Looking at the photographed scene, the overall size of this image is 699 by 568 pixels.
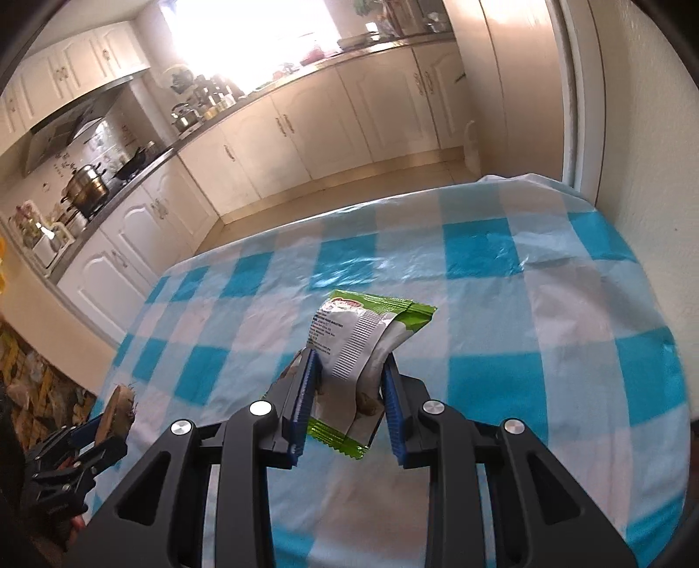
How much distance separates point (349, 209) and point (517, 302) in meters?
0.172

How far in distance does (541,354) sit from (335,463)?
0.418 ft

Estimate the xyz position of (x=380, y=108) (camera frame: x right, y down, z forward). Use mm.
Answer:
(160, -985, 1211)

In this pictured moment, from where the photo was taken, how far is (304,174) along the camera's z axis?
61.55 inches

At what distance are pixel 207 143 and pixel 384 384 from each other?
1.913 m

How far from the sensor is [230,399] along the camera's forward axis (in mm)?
176

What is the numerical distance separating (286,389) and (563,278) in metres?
0.175

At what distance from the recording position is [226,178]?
1.604 m

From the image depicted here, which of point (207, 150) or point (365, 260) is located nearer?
point (365, 260)

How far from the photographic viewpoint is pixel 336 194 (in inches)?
61.99

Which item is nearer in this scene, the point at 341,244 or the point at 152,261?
the point at 341,244

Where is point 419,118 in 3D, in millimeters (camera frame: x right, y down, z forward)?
(375, -941, 1222)

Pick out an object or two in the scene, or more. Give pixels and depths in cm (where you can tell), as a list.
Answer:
- wall (646,130)
- cloth (524,306): 14.0 cm

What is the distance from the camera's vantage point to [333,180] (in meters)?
1.572

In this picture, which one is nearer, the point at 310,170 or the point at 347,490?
the point at 347,490

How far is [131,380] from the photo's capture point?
0.760 ft

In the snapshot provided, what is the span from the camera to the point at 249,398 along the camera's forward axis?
171 millimetres

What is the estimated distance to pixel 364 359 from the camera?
108mm
